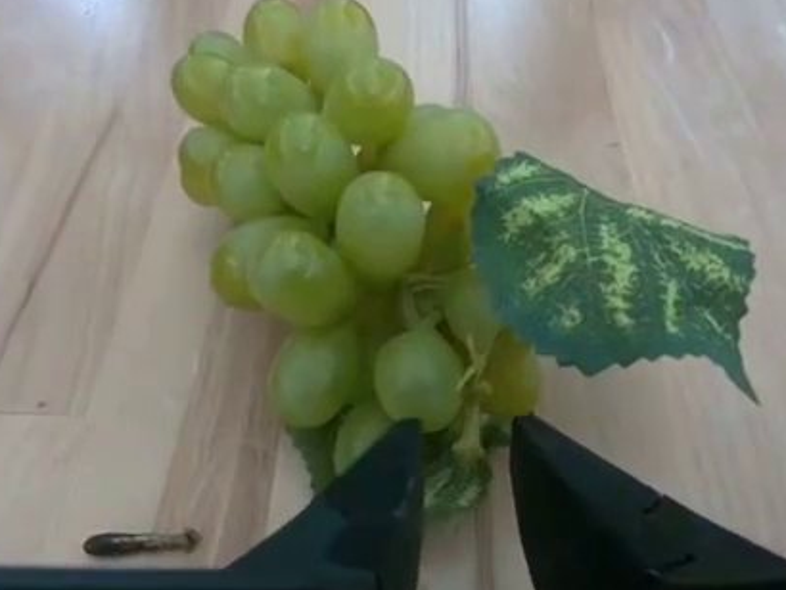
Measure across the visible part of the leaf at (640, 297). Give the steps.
Real span ≈ 4.3 cm
Opposite edges: (472, 231), (739, 336)
Apparent span = sqrt((739 - 472)^2 + (336 - 231)^2) = 287 px
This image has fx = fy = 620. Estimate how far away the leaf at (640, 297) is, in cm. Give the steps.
Distance from the camera = focal length * real span / apparent span = 620 * 4.3 / 287 = 9.3 cm
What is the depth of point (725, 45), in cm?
22.2
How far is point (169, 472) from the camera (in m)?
0.137
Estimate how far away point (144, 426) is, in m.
0.143
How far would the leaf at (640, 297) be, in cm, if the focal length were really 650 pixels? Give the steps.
Distance from the camera = focal length * real span / apparent span = 650 * 4.3 / 287 = 9.7 cm
